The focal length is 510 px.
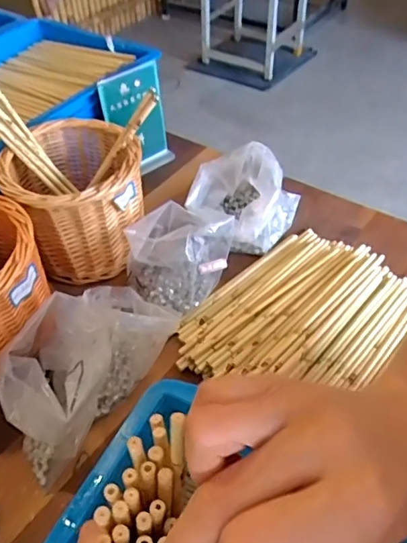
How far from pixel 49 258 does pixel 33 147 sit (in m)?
0.139

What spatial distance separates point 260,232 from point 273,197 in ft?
0.155

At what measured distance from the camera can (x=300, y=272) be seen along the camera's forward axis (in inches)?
25.13

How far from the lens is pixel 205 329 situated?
59.4 centimetres

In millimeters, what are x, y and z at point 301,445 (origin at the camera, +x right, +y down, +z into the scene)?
(35, 63, 184)

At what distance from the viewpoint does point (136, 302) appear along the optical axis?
0.597 metres

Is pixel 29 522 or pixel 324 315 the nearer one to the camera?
pixel 29 522

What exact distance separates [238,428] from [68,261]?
0.497m

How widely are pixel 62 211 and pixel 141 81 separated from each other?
0.954 feet

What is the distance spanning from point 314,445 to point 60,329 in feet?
1.419

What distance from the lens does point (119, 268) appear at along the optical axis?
66.8cm

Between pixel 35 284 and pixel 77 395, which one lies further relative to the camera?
pixel 35 284

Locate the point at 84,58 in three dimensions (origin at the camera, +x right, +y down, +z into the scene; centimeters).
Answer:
(-20.3, -36.4, 86.1)

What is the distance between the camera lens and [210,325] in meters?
0.599

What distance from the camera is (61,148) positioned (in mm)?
688

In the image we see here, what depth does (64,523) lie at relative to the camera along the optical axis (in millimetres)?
331

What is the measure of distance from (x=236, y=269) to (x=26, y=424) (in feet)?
1.080

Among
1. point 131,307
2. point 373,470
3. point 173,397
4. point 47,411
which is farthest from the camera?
point 131,307

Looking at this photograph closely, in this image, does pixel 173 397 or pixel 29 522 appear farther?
pixel 29 522

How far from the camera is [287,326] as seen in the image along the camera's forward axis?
56.7 cm

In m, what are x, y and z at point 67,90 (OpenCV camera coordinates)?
(-0.213, -0.283, 0.787)

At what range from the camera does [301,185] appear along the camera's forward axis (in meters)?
0.790

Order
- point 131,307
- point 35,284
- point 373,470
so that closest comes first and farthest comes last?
1. point 373,470
2. point 35,284
3. point 131,307
